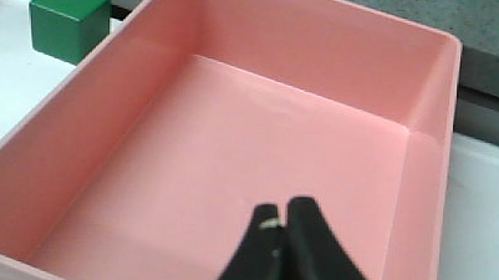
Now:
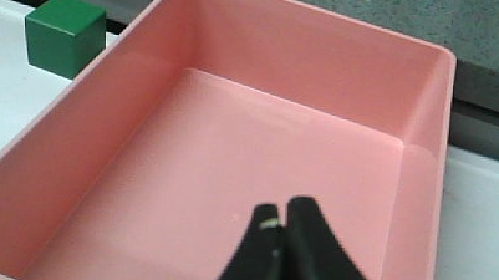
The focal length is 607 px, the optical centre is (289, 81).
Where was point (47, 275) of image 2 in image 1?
[54, 259]
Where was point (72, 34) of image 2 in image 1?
[77, 19]
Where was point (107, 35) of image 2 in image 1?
[112, 21]
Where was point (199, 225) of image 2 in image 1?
[204, 211]
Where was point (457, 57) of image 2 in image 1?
[463, 44]
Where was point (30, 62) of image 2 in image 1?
[34, 48]
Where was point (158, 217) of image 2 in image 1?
[163, 202]
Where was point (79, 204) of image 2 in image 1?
[84, 189]
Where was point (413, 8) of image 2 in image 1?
out of view
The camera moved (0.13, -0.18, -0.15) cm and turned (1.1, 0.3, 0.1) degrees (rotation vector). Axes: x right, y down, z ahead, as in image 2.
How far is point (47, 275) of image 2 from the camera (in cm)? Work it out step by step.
Same point in image 1: (54, 259)
Lens distortion: small
With the camera's turn undone = (54, 259) rotated by (-1.1, -0.3, -0.1) degrees = (49, 273)
Shift in x = 49 - 47 = 2 px, too small to triangulate
Depth by eye ≈ 37.6 cm
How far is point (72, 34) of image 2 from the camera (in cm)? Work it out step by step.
Same point in image 1: (77, 19)
Lens distortion: small
With the camera's turn undone = (77, 19) rotated by (-1.1, -0.3, -0.1) degrees = (74, 31)
Shift in y = 31 - 34 = -3 px, too small to triangulate
Depth by eye ≈ 50.3 cm
